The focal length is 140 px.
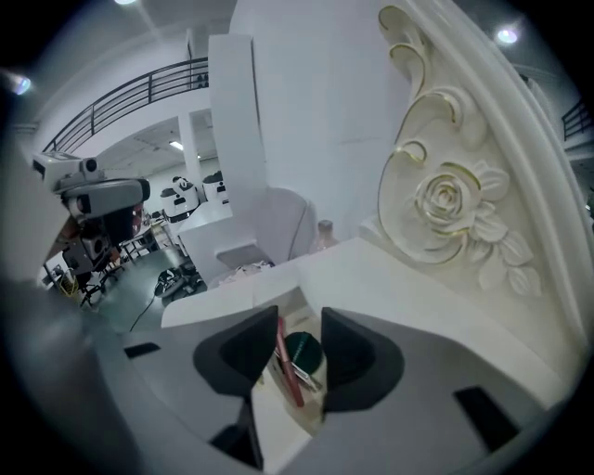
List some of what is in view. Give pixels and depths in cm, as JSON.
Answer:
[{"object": "dark green round compact", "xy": [303, 353], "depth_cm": 13.9}, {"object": "slim red makeup stick", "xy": [287, 367], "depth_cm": 12.6}]

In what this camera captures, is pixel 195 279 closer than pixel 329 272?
No

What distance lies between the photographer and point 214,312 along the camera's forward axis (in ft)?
0.757

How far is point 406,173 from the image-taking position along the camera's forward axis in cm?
12.6

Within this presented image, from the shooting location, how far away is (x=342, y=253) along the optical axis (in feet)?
0.668

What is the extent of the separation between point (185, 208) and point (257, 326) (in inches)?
106.37

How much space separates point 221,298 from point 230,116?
0.845 m

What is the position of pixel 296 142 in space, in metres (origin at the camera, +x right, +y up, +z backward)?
(-0.005, 0.304, -0.389)

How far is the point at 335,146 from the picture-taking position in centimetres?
25.8

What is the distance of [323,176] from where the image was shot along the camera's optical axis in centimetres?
32.8

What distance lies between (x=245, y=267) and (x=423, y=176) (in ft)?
2.785

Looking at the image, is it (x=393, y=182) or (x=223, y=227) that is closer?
(x=393, y=182)

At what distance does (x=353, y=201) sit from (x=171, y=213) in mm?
2743

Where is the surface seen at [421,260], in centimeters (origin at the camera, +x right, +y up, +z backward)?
(14.8, -2.6, -13.5)

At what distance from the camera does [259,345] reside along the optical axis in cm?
7.1

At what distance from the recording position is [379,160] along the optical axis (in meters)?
0.184

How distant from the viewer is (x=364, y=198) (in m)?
0.236

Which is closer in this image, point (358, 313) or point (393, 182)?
point (358, 313)
